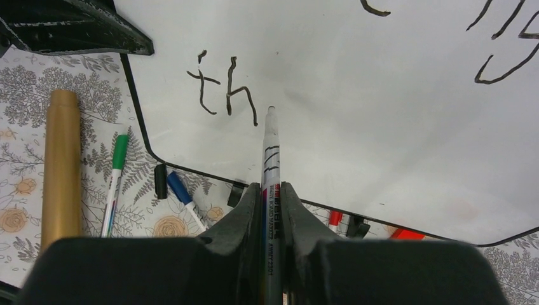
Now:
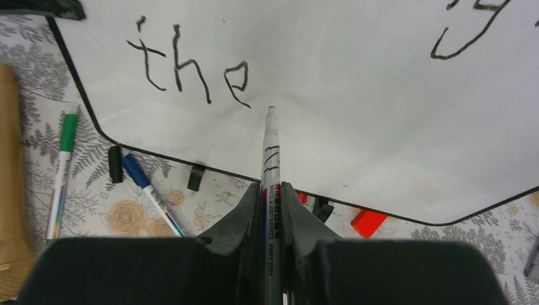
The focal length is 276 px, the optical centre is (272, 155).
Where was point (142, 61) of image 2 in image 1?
[197, 88]
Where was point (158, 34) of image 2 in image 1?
[216, 65]
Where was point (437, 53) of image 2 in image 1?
[481, 78]
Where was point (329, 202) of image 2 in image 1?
[364, 220]
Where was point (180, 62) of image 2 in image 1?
[233, 89]
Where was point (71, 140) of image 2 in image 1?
[122, 158]
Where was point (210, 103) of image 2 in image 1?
[256, 125]
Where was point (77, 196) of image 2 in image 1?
[126, 211]
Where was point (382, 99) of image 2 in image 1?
[424, 121]
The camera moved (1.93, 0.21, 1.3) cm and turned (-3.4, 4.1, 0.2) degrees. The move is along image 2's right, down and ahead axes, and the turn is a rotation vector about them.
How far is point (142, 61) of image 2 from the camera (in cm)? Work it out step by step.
Match in image 1: (197, 88)
Lens distortion: small
Without the rotation = (197, 88) rotated by (3.4, -4.1, -0.2) degrees = (174, 69)
Disparity in x = 174 - 142 = 32 px
Pixels from centre = 174 - 272 = -98 px
Depth = (focal length × move right - pixels from centre × move ahead) / disparity = (276 × 1.93 - (-98) × 1.3) / 32 = (532.68 - (-127.4)) / 32 = 660.08 / 32 = 20.6 cm
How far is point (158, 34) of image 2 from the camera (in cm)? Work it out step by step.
Match in image 1: (216, 65)
Lens distortion: small
Without the rotation = (216, 65) rotated by (3.4, -4.1, -0.2) degrees = (193, 45)
Disparity in x = 193 - 158 = 35 px
Pixels from centre = 193 - 272 = -79 px
Depth = (focal length × move right - pixels from centre × move ahead) / disparity = (276 × 1.93 - (-79) × 1.3) / 35 = (532.68 - (-102.7)) / 35 = 635.38 / 35 = 18.2 cm
